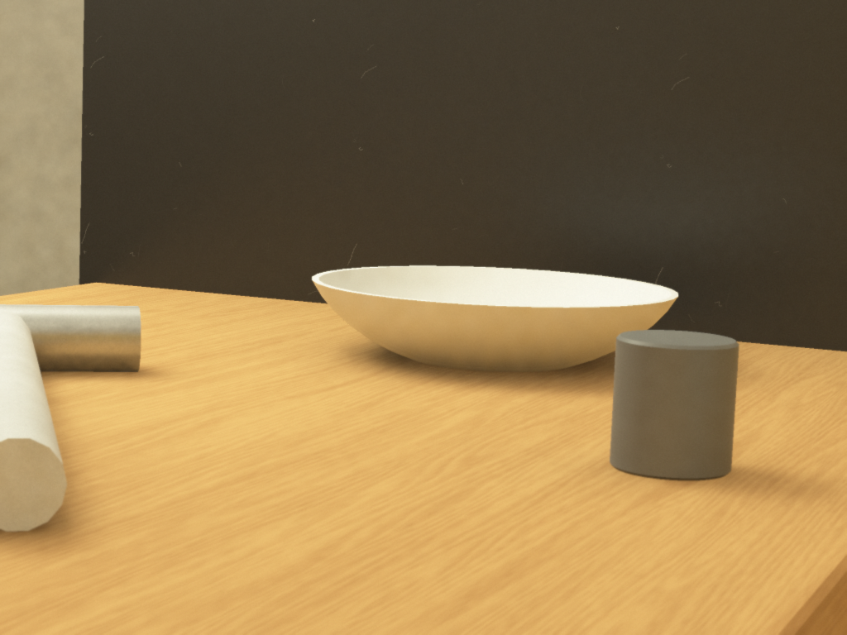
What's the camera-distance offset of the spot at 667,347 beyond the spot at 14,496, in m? 0.098 meters
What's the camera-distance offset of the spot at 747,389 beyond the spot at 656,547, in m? 0.276 meters
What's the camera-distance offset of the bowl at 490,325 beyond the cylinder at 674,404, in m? 0.174 meters
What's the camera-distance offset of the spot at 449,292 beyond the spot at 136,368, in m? 0.148 meters
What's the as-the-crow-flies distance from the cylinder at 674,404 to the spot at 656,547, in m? 0.091 meters
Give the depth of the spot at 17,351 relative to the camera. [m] 0.617 meters
